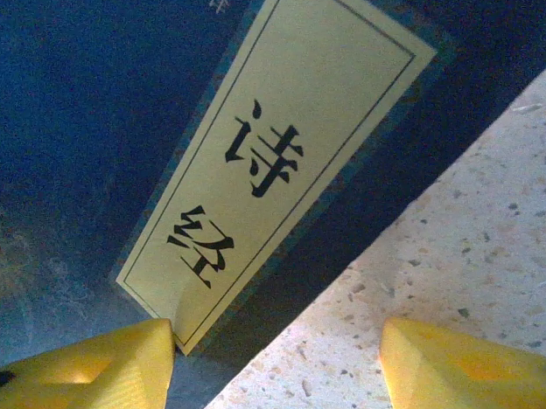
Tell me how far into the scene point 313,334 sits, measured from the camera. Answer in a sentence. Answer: Seen from the camera, point 313,334 lies at a depth of 9.9 centimetres.
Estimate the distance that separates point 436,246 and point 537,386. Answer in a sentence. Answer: In the real scene, point 436,246 and point 537,386 are separated by 3.2 centimetres, point to point.
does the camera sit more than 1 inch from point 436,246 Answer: yes
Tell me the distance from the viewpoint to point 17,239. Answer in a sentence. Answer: Seen from the camera, point 17,239 lies at a depth of 11.6 centimetres.
